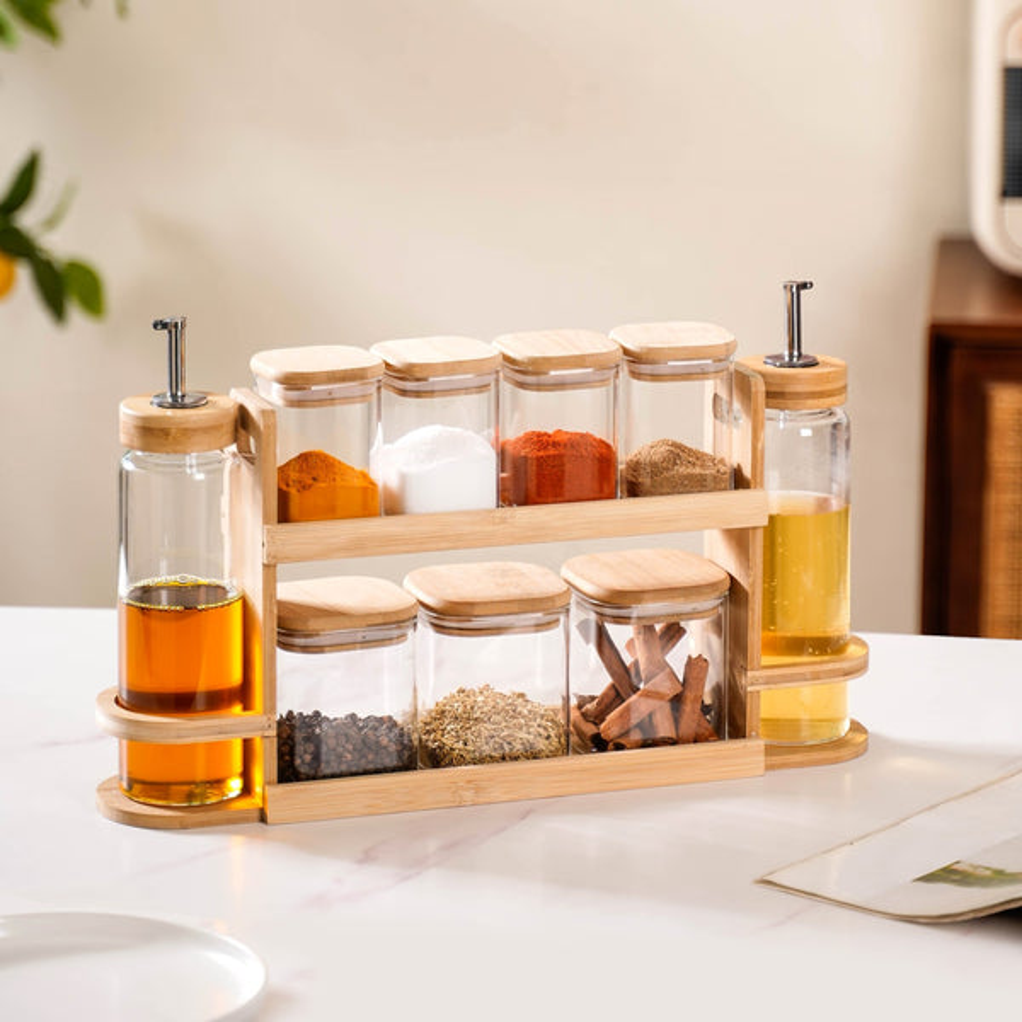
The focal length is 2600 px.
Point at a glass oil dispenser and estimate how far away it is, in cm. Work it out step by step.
Location: (179, 586)
Edge pixels: (172, 321), (183, 804)
Span in pixels = sqrt((183 - 172)^2 + (804 - 321)^2) = 483 px
Physical span: about 24.0 cm
Depth = focal length * physical span / span in pixels = 2600 * 24.0 / 483 = 129.2 cm
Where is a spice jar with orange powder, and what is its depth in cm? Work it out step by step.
Location: (322, 428)
Edge pixels: (314, 346), (331, 518)
Span in pixels = sqrt((331 - 314)^2 + (518 - 346)^2) = 173 px
Physical span: about 8.6 cm
Depth = focal length * physical span / span in pixels = 2600 * 8.6 / 173 = 129.2 cm
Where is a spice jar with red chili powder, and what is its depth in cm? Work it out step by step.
Location: (557, 416)
Edge pixels: (556, 503), (561, 331)
Span in pixels = sqrt((561 - 556)^2 + (503 - 331)^2) = 172 px
Physical span: about 8.9 cm
Depth = focal length * physical span / span in pixels = 2600 * 8.9 / 172 = 134.5 cm
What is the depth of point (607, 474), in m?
1.348
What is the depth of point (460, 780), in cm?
131.5
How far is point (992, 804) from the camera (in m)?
1.315
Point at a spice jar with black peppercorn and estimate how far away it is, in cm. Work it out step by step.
Location: (344, 678)
Edge pixels: (343, 775), (346, 576)
Span in pixels = sqrt((346 - 343)^2 + (775 - 576)^2) = 199 px
Physical span: about 10.0 cm
Depth = focal length * physical span / span in pixels = 2600 * 10.0 / 199 = 130.7 cm
